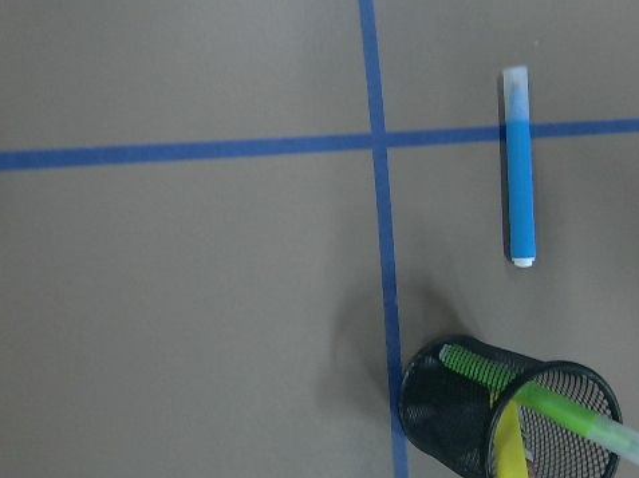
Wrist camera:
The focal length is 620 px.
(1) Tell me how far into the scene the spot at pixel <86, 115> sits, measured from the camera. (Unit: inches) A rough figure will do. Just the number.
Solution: 13
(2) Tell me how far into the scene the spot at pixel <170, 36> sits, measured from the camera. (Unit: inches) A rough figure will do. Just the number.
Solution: 13
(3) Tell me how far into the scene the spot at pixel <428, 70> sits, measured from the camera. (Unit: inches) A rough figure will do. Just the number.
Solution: 16
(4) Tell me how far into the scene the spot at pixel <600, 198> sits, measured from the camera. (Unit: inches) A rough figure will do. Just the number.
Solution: 18
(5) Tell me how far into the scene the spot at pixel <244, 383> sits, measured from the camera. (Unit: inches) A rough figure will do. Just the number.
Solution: 14
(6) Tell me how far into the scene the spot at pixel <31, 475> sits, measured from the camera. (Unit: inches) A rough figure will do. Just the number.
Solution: 13
